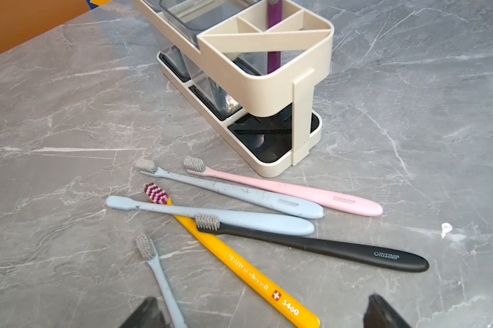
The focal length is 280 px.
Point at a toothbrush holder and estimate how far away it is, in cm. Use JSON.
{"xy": [263, 84], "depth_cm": 18.4}
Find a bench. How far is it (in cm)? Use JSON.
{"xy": [481, 166], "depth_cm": 25.8}
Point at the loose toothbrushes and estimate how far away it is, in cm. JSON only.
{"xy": [241, 218], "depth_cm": 24.0}
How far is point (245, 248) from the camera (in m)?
0.236
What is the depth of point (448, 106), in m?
0.300
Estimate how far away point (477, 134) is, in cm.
27.7
